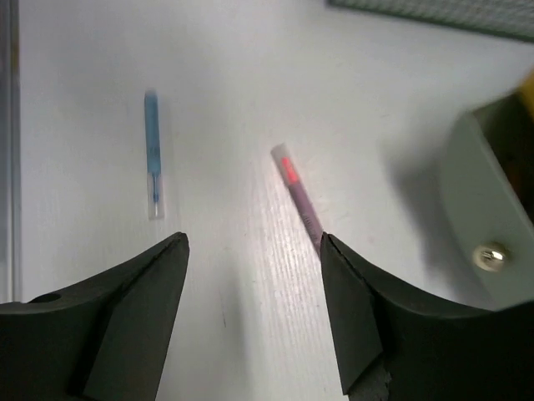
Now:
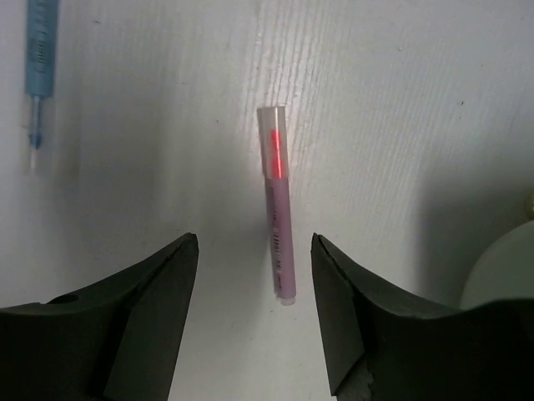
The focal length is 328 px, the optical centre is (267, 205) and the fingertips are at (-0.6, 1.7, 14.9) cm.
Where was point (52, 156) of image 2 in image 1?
[164, 206]
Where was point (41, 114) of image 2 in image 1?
[157, 182]
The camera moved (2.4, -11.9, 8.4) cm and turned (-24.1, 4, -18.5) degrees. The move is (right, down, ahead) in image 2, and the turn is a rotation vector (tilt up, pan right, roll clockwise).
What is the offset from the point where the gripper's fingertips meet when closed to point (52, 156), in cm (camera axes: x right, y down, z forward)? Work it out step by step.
Match in image 1: (164, 206)
Lens distortion: small
Corrected for the turn = (164, 206) rotated by (24.1, -4, 18.5) degrees = (155, 16)
Disparity in y = 16 - 156 = -140 px
Pixels from centre = 16 - 205 = -189 px
Depth = (focal length · move down - pixels from centre · move ahead) / disparity = (328 · (-11.9) - (-189) · 8.4) / (-140) = (-3903.2 - (-1587.6)) / (-140) = -2315.6 / (-140) = 16.5 cm
Right of the camera ≈ -11.0 cm
Down from the camera ≈ -2.5 cm
From the fingertips = (right, down, depth) - fingertips = (-11.0, -2.5, 16.5) - (-0.6, 1.7, 14.9) = (-10.4, -4.2, 1.6) cm
Between the fingers? no
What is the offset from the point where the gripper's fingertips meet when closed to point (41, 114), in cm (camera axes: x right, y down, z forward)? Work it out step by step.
Match in image 1: (157, 182)
Lens distortion: small
Corrected for the turn = (157, 182) rotated by (24.1, -4, 18.5) degrees = (152, -18)
Disparity in y = -18 - 114 = -132 px
Pixels from centre = -18 - 205 = -223 px
Depth = (focal length · move down - pixels from centre · move ahead) / disparity = (328 · (-11.9) - (-223) · 8.4) / (-132) = (-3903.2 - (-1873.2)) / (-132) = -2030 / (-132) = 15.4 cm
Right of the camera ≈ -10.8 cm
Down from the camera ≈ -4.4 cm
From the fingertips = (right, down, depth) - fingertips = (-10.8, -4.4, 15.4) - (-0.6, 1.7, 14.9) = (-10.2, -6.1, 0.5) cm
Between the fingers? no
